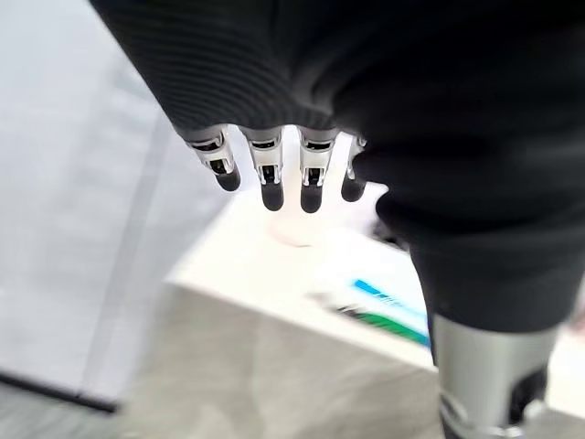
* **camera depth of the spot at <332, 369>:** 282 mm.
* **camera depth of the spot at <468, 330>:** 84 mm.
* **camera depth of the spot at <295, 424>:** 304 mm.
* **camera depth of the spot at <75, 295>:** 719 mm.
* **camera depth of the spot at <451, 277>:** 77 mm.
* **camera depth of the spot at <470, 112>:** 51 mm.
